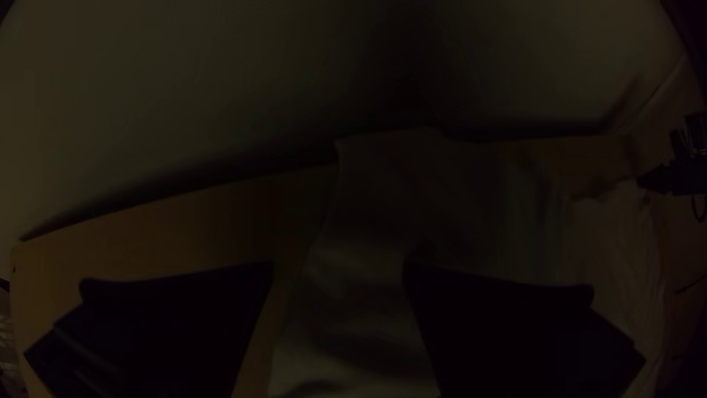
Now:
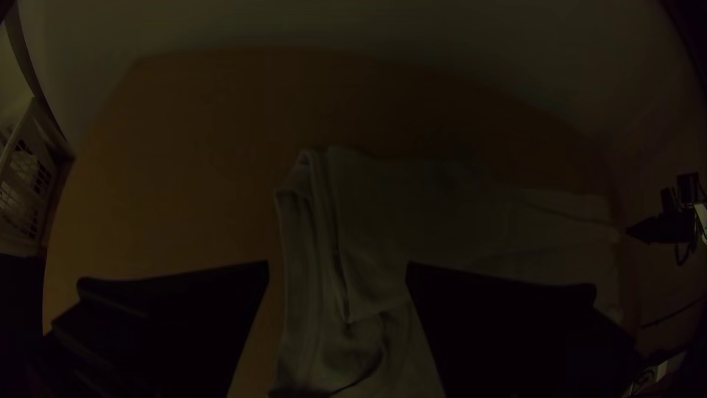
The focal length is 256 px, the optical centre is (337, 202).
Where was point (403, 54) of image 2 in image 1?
[425, 97]
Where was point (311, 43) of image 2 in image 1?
[209, 140]
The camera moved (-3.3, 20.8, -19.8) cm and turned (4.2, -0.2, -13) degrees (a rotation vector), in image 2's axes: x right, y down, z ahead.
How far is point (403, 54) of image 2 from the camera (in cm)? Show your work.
Same point in image 1: (425, 97)
Lens distortion: too large to triangulate
Depth ≈ 38.1 cm
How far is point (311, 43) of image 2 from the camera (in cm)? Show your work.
Same point in image 1: (209, 140)
Lens distortion: too large to triangulate
Depth ≈ 35.4 cm
